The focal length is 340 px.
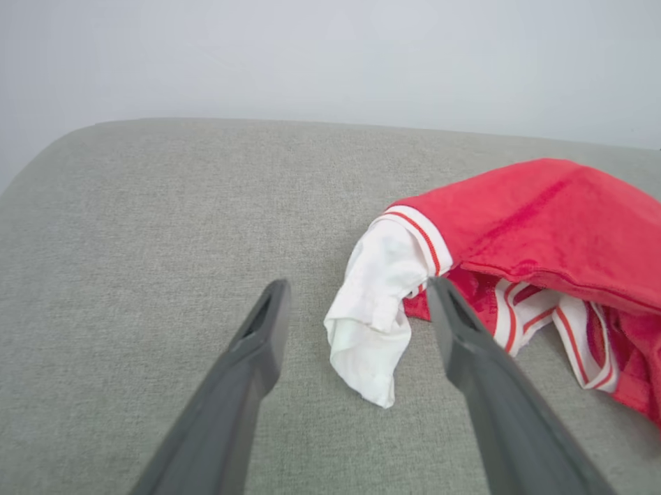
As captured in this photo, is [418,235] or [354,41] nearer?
[418,235]

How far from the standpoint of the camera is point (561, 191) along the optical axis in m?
0.22

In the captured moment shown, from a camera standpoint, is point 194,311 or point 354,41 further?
point 354,41

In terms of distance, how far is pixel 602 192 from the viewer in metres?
0.21

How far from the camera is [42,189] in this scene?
1.080ft

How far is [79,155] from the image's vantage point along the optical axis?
0.36 meters

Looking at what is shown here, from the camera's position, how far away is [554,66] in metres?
0.52

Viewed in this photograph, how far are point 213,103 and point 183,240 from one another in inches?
13.69

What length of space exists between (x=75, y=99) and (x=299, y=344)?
55.3cm

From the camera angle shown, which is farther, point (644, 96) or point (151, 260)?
point (644, 96)

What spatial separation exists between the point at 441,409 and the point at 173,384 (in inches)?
6.15

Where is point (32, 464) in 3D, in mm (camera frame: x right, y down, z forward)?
(-153, 111, 183)

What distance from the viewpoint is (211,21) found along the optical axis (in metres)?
0.45

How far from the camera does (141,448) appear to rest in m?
0.19

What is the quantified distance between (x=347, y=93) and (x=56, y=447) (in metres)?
0.52

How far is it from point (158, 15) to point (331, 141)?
11.68 inches

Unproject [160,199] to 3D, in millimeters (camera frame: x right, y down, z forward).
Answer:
(-146, -42, 310)

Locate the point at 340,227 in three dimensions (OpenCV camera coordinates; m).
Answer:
(0.008, -0.016, 0.286)

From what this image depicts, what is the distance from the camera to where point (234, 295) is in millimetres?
244

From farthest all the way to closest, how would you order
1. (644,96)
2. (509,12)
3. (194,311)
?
(644,96) > (509,12) > (194,311)

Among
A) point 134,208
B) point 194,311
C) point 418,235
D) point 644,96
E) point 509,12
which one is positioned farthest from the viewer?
point 644,96

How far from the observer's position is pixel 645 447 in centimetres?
18.9
